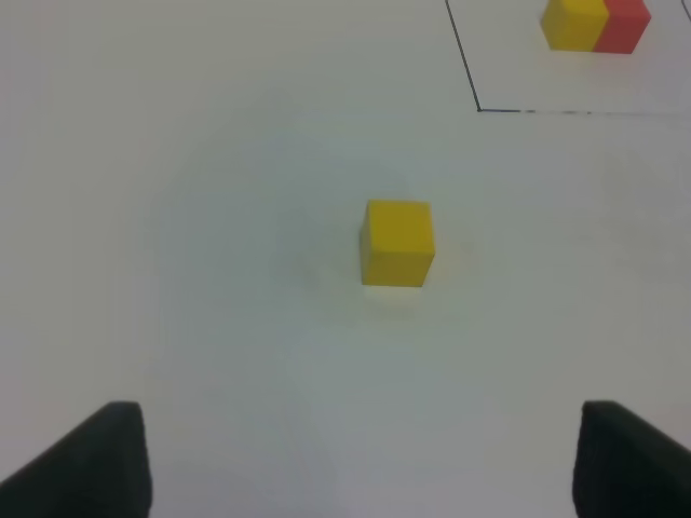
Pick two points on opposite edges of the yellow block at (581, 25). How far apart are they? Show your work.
True size ≈ 5.4 cm
Endpoints: (542, 25), (604, 25)
Size in pixels = 604 - 542 = 62 px
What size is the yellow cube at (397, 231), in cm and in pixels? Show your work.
True size ≈ 5.5 cm
Endpoints: (396, 284), (399, 200)
Size in pixels = √((399 - 396)² + (284 - 200)²) = 84 px
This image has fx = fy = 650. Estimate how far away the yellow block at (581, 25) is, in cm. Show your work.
Distance from the camera = focal length × true size / size in pixels = 650 × 5.4 / 62 = 56.6 cm
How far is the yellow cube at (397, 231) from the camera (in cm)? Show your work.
Distance from the camera = focal length × true size / size in pixels = 650 × 5.5 / 84 = 42.6 cm
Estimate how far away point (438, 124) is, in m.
0.524
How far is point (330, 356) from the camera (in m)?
0.401
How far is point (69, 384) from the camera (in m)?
0.378
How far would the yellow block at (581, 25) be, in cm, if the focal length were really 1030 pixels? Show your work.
Distance from the camera = focal length × true size / size in pixels = 1030 × 5.4 / 62 = 89.7 cm
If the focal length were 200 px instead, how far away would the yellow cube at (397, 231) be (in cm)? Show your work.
Distance from the camera = focal length × true size / size in pixels = 200 × 5.5 / 84 = 13.1 cm
